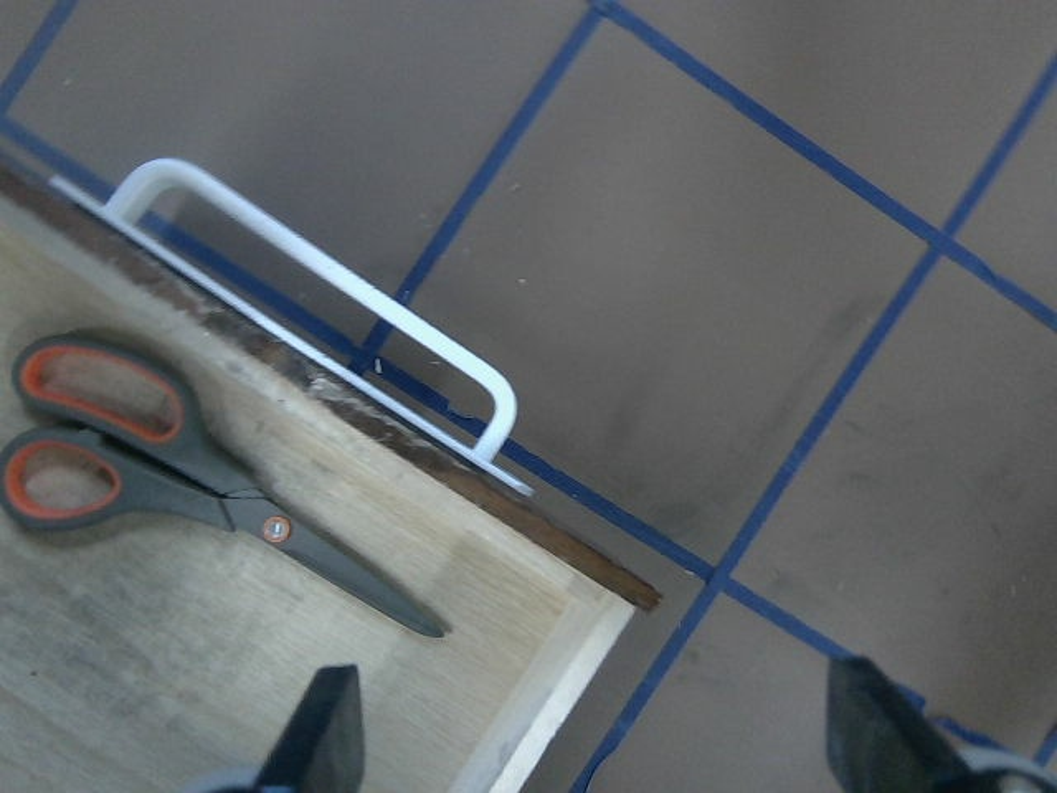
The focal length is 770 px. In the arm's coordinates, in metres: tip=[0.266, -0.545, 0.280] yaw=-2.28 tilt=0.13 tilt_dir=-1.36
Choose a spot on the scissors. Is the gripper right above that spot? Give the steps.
Scissors: pixel (141, 453)
Spot straight below the gripper: (539, 548)
Offset right in the image ≈ -0.157 m
Offset up in the image ≈ 0.040 m
Image right, in the arm's axes = (cos(yaw), sin(yaw)) = (cos(-2.28), sin(-2.28)) = (-0.651, -0.759)
Image up, in the arm's axes = (-sin(yaw), cos(yaw)) = (0.759, -0.651)
Move = offset right × image right + offset up × image up = -0.157 × (-0.651, -0.759) + 0.040 × (0.759, -0.651) = (0.133, 0.093) m
Goal = tip + move = (0.266, -0.545) + (0.133, 0.093) = (0.399, -0.452) m
Distance to move = √(0.133² + 0.093²) = 0.162 m
Lined up (within 0.02 m)? 0.162 ≥ 0.02, so no
